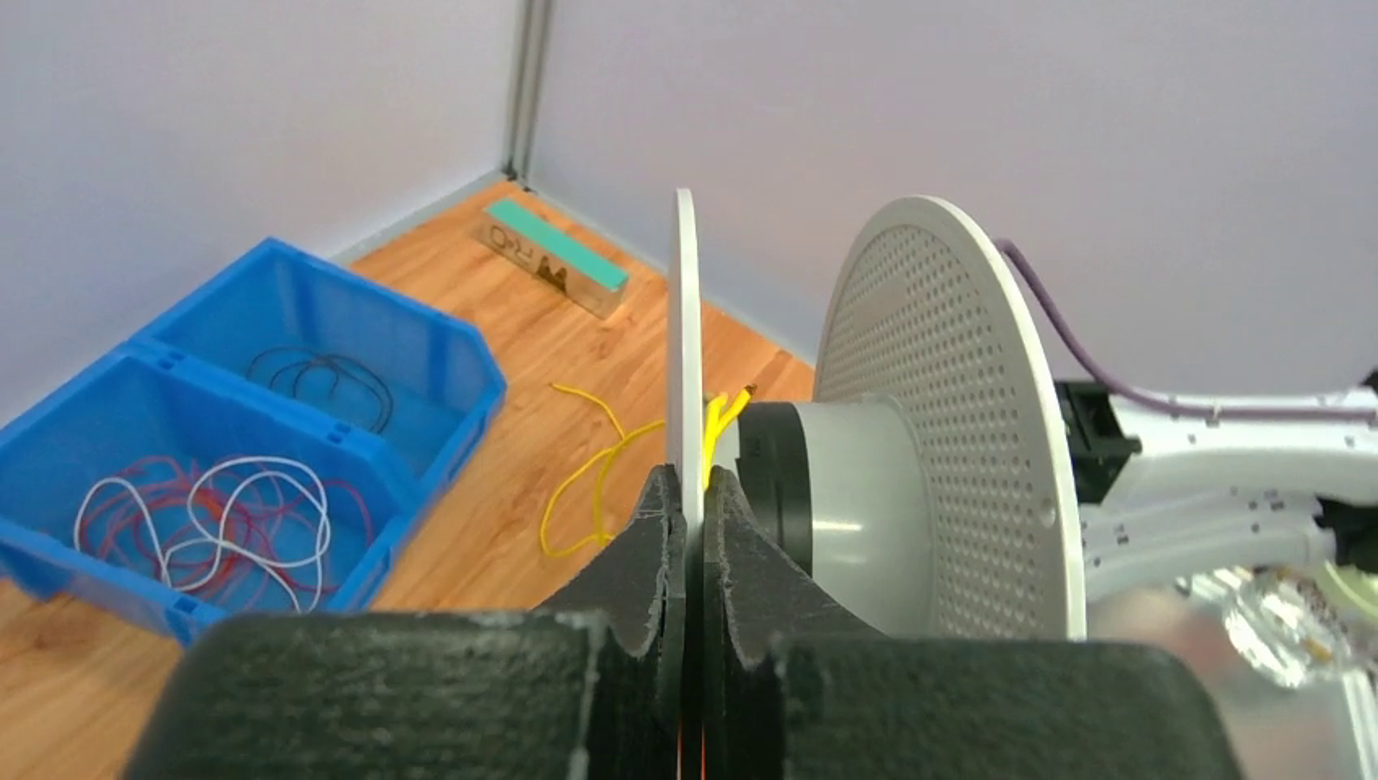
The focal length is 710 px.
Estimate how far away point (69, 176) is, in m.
0.508
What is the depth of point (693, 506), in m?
0.114
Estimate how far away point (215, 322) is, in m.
0.577
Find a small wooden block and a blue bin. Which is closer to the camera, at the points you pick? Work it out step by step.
Small wooden block: at (519, 234), depth ~ 83.2 cm
Blue bin: at (285, 309), depth ~ 65.4 cm
Comparison: 65.4 < 83.2
Closer: blue bin
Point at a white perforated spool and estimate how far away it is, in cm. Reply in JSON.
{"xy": [930, 337], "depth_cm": 16.6}
